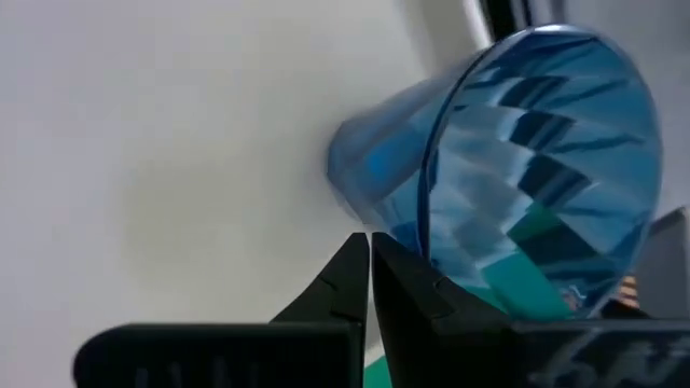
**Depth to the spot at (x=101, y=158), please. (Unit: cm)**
14.6 centimetres

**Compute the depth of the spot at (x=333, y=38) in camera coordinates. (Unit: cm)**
16.9 centimetres

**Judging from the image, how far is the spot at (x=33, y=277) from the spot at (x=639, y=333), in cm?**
19.8 centimetres

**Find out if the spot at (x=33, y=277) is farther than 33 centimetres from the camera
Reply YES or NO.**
NO

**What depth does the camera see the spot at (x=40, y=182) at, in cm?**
14.1 centimetres

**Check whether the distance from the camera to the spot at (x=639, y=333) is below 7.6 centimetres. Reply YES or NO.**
YES

